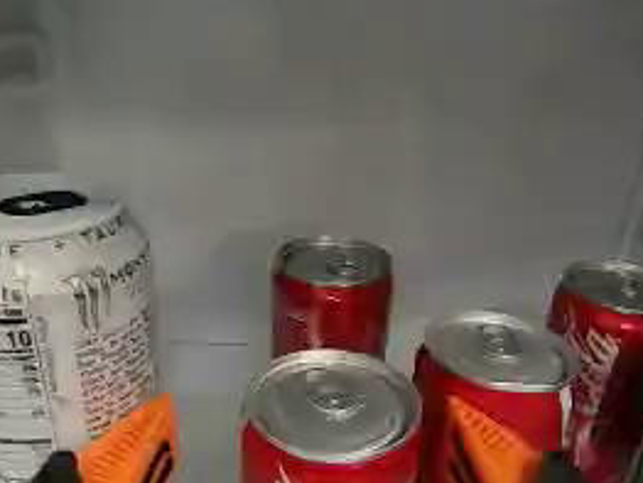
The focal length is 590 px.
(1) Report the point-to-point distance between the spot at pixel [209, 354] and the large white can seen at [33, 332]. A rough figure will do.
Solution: 28 centimeters
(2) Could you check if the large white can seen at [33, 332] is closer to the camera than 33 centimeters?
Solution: yes
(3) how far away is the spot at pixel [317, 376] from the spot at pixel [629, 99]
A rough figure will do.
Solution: 31 centimeters
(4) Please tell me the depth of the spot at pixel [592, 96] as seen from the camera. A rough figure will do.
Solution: 38 centimeters
